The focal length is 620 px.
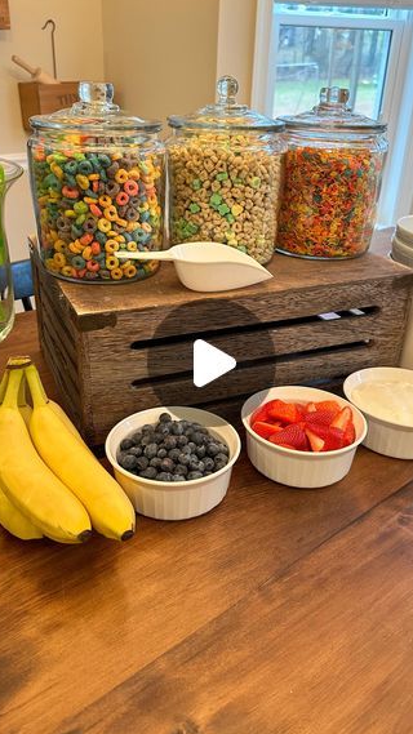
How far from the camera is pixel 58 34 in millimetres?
2125

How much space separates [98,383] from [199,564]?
25 cm

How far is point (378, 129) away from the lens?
2.93 feet

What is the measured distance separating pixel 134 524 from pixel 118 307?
0.25 m

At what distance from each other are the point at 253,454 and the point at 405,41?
6.89ft

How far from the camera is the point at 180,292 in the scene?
0.79 meters

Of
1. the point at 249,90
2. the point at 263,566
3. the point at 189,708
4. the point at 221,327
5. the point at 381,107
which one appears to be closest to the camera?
the point at 189,708

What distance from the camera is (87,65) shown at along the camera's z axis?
7.36ft

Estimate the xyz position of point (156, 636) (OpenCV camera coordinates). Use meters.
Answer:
(-0.05, 0.25, 0.58)

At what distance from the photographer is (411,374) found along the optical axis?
901 mm

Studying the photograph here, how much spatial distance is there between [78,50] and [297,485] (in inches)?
78.6

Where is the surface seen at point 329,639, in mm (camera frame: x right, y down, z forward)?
(116, 255, 583)

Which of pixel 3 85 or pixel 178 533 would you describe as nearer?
pixel 178 533

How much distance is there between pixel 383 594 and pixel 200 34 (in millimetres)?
1718

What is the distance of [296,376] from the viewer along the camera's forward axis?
90cm

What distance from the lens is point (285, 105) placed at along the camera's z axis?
226 cm

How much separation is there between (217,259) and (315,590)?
408 millimetres

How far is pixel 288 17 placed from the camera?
2063 millimetres

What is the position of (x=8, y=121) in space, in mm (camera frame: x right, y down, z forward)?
(-681, -843, 2132)

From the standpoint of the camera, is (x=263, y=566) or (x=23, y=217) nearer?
(x=263, y=566)

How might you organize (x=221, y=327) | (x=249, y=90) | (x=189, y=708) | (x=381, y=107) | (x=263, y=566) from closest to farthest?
(x=189, y=708), (x=263, y=566), (x=221, y=327), (x=249, y=90), (x=381, y=107)

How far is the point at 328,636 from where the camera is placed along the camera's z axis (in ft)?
1.92

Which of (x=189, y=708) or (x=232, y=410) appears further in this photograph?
(x=232, y=410)
